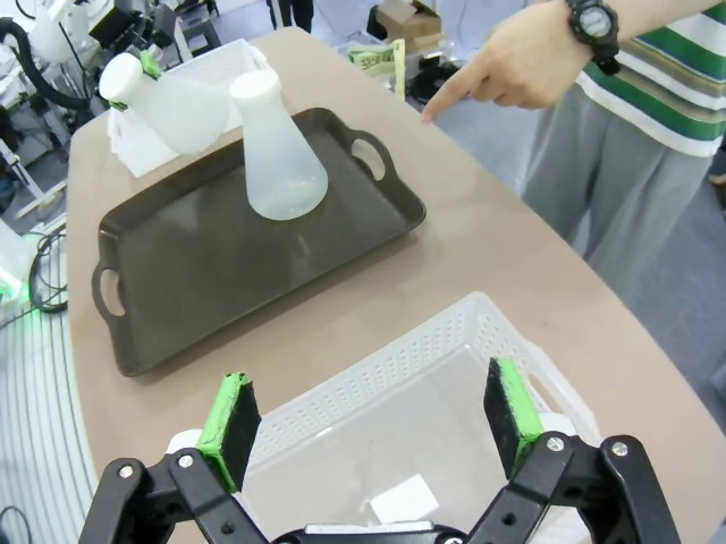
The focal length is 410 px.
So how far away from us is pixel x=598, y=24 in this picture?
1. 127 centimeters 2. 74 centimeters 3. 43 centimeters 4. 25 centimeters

4

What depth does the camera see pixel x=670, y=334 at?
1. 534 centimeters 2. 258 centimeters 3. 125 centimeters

3

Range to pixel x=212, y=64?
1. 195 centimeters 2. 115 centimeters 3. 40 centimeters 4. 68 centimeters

4

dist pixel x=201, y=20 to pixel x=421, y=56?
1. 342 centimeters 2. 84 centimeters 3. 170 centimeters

3

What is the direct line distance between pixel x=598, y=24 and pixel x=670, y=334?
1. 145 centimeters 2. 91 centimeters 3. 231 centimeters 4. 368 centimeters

1

